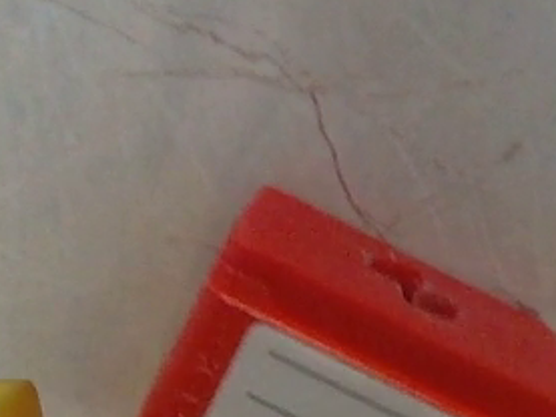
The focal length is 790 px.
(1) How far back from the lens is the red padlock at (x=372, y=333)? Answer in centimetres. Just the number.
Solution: 7.4
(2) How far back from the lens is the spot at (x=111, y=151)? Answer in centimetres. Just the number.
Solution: 9.5
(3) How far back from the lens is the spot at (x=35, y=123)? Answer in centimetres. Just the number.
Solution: 9.5
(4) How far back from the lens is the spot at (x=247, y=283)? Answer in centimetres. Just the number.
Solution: 7.4
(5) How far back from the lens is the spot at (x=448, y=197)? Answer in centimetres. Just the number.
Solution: 9.1
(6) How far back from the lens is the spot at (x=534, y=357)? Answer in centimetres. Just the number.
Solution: 8.2
